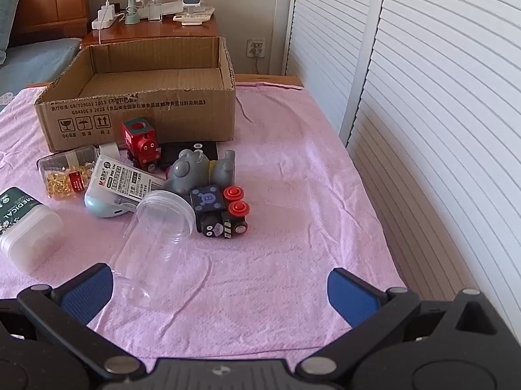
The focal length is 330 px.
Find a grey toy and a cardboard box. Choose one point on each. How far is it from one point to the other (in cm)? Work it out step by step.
Grey toy: at (191, 172), depth: about 33.0 cm
Cardboard box: at (99, 87), depth: about 53.7 cm
Offset across the image: about 24.6 cm
Depth offset = 53.7 - 33.0 = 20.7 cm
Straight-line distance = sqrt(offset across the image^2 + depth offset^2) = sqrt(24.6^2 + 20.7^2) = 32.2 cm
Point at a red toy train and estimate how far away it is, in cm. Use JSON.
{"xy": [139, 133], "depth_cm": 36.1}
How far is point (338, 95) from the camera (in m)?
0.929
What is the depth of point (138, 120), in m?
0.384
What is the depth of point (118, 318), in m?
0.248
